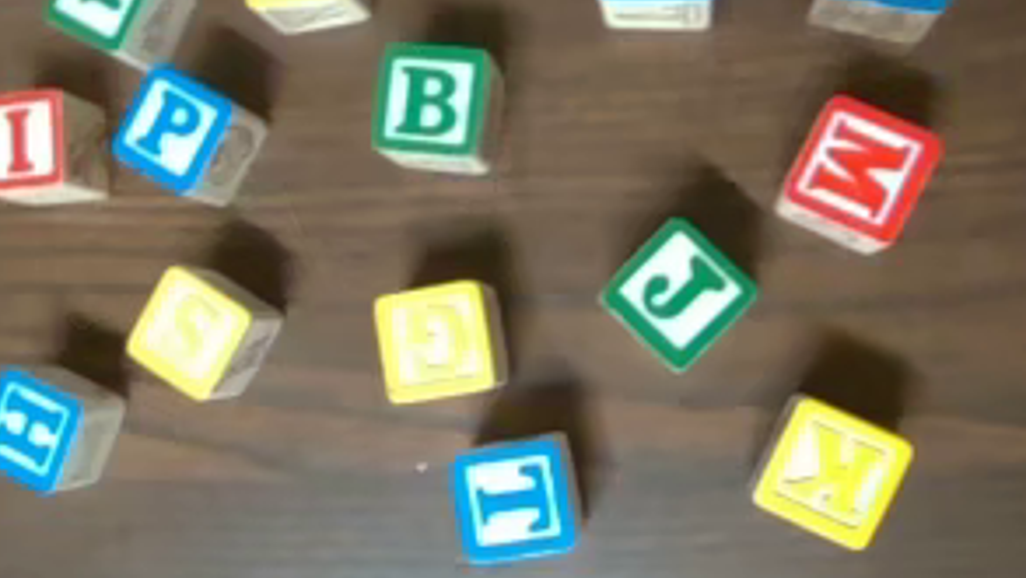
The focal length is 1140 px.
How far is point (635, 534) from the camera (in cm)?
32.9
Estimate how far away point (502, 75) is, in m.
0.330
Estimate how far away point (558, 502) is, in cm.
30.5
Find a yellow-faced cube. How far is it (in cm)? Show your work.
Position in the image: (442, 348)
Edges: (379, 351), (497, 333)
Size in the image = √((497 - 379)² + (351 - 333)²) = 119 px
Real size ≈ 3.3 cm
Depth = focal length × real size / size in the image = 1140 × 3.3 / 119 = 31.6 cm
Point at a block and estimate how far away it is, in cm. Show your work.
Position in the image: (831, 471)
Edges: (773, 449), (892, 500)
Size in the image = √((892 - 773)² + (500 - 449)²) = 129 px
Real size ≈ 3.1 cm
Depth = focal length × real size / size in the image = 1140 × 3.1 / 129 = 27.4 cm
